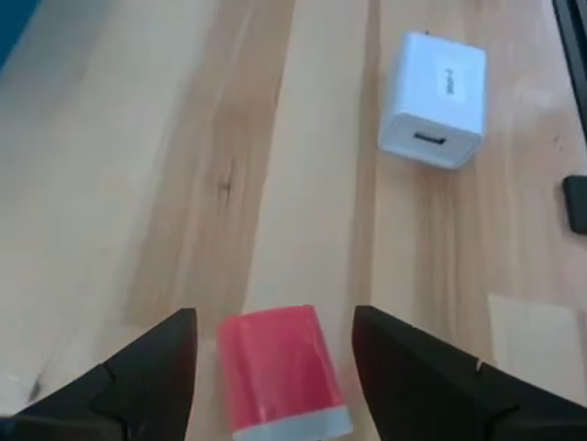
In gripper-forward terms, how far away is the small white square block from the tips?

3 inches

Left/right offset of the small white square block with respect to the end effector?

3 inches right

